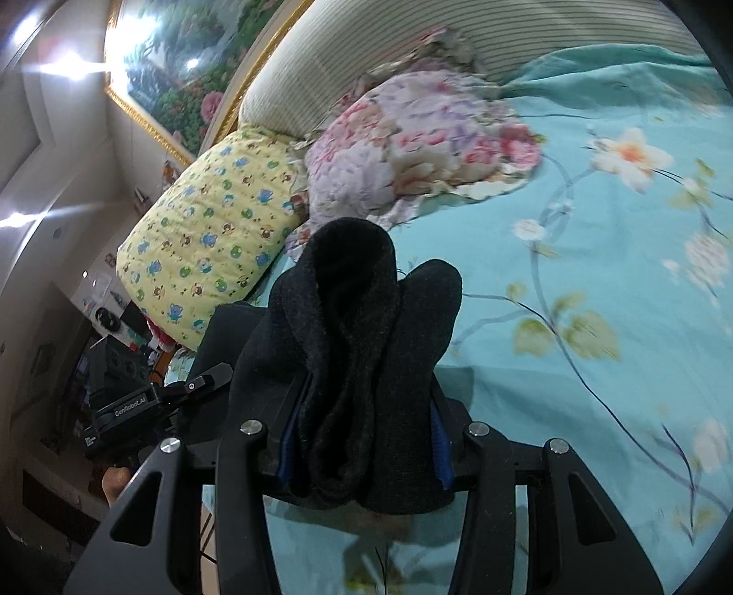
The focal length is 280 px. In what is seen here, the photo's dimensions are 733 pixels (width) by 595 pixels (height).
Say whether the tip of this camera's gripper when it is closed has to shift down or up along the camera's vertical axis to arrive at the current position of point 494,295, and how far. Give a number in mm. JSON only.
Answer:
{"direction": "up", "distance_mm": 42}

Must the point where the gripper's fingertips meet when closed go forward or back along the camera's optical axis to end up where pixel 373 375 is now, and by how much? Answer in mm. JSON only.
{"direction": "back", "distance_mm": 32}

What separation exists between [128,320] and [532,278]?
9.859 ft

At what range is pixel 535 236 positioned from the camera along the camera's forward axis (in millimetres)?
223

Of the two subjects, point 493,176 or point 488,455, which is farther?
point 493,176

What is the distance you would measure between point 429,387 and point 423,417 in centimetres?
1.2

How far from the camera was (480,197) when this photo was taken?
297 millimetres

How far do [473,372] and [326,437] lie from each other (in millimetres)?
147

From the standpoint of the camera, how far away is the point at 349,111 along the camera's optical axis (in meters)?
0.407

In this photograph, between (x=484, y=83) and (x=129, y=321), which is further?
(x=129, y=321)

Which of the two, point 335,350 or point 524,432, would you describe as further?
point 524,432

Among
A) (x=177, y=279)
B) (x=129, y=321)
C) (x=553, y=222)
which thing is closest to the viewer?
(x=553, y=222)

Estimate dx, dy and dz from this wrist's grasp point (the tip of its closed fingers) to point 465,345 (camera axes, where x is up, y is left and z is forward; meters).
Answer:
(0.002, -0.081, 0.086)

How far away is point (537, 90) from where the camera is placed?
0.840ft

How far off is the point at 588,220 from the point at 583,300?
8.8 centimetres

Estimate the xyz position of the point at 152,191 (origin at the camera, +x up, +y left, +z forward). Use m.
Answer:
(0.902, 1.729, 1.690)

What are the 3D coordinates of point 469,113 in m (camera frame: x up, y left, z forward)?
(0.254, -0.142, 0.298)

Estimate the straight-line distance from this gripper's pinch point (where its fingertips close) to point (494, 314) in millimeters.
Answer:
136

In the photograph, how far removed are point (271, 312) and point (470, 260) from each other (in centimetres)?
21.0

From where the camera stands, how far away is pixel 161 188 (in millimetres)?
1577

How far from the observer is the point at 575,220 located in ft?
0.647

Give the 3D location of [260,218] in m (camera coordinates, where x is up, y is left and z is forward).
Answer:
(0.176, 0.217, 0.546)

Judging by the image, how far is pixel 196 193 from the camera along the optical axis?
0.531 m

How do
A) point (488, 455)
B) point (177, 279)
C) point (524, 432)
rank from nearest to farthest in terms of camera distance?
point (488, 455) → point (524, 432) → point (177, 279)

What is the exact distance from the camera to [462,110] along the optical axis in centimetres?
30.0

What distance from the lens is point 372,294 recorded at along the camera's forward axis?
0.114 metres

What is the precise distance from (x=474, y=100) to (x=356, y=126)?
19.8 cm
